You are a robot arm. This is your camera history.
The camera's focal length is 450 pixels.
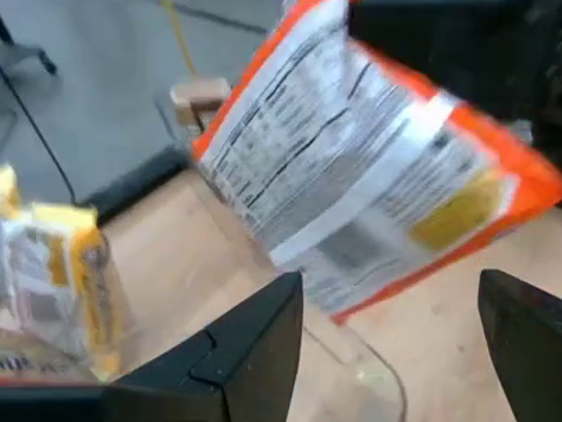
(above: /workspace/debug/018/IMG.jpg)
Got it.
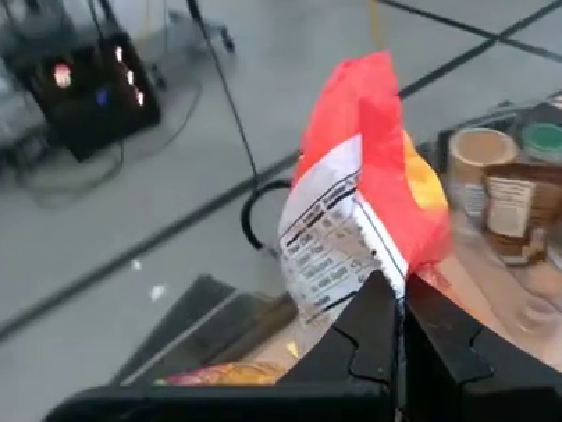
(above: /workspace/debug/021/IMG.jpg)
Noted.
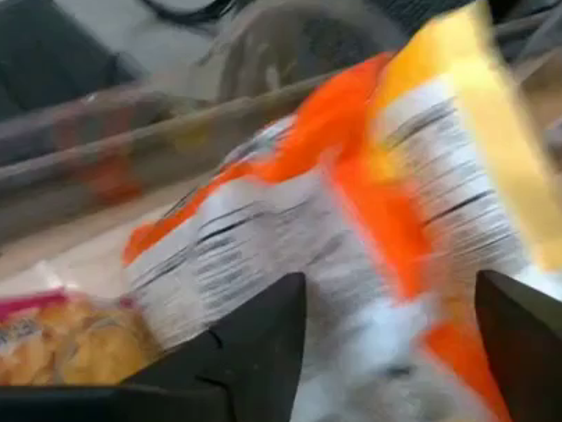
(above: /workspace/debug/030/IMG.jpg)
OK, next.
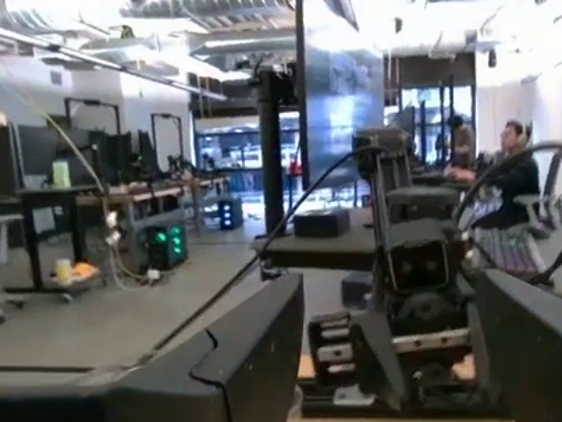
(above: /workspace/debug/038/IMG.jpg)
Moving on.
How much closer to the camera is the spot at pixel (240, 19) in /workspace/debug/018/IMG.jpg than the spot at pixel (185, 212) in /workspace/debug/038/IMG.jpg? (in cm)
264.2cm.

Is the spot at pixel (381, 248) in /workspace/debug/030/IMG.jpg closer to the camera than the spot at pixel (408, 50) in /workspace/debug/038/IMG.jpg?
Yes.

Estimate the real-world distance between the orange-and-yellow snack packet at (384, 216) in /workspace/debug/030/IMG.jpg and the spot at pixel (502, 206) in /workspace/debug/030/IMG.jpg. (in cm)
2.6cm.

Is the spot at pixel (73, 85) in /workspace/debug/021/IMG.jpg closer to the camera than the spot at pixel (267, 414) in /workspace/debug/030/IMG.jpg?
No.

